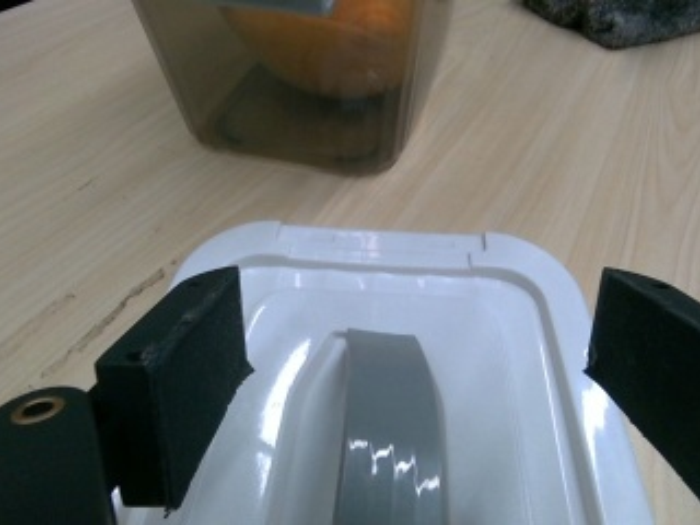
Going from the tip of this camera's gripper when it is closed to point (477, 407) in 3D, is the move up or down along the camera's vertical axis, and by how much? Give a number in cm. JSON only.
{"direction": "down", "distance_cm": 4.1}

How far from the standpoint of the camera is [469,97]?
313 mm

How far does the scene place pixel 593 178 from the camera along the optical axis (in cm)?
25.5

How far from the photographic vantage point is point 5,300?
0.21 m

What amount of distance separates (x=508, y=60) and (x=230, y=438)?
325 mm

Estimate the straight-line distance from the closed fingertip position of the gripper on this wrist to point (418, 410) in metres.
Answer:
0.03

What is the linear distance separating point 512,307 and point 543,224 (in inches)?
2.63

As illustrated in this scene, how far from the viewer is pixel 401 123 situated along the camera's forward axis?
245 millimetres

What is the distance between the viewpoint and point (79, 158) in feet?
0.91

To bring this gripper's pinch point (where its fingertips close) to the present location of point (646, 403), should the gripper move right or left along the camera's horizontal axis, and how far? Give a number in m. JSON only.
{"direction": "right", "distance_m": 0.036}

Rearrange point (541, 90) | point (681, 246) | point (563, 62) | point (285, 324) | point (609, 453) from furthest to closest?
1. point (563, 62)
2. point (541, 90)
3. point (681, 246)
4. point (285, 324)
5. point (609, 453)

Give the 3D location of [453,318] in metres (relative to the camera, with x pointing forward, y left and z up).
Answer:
(0.180, -0.040, -0.021)

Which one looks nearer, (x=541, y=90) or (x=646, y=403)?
(x=646, y=403)

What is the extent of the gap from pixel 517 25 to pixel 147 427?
1.398 ft

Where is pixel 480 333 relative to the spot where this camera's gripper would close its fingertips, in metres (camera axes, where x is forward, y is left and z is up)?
(0.063, -0.033, -0.019)

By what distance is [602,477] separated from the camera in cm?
14.1

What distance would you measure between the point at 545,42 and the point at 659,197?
0.619 feet

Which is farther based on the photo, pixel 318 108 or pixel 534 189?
pixel 534 189

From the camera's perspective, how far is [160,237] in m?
0.23

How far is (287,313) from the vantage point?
0.18 m

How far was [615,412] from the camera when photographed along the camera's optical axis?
155 millimetres

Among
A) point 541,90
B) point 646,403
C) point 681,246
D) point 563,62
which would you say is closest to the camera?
point 646,403

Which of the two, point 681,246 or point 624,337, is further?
point 681,246

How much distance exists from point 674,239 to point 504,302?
107 mm

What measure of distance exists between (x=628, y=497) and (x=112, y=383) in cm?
14.6

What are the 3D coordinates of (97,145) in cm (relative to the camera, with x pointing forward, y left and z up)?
(28.4, 14.7, 6.8)

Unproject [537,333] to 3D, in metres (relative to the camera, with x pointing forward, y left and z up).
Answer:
(0.177, -0.071, -0.027)
